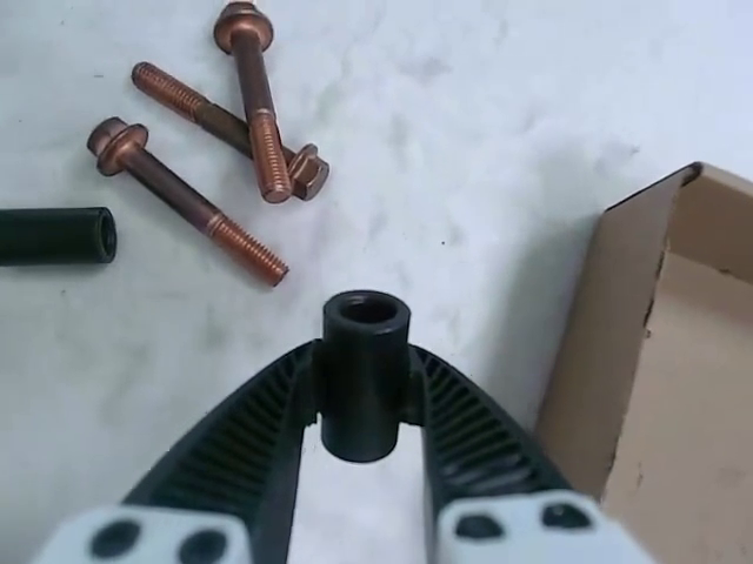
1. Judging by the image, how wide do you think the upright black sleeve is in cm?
2.0 cm
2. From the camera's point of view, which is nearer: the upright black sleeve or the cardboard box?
the upright black sleeve
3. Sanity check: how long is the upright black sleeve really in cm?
4.1 cm
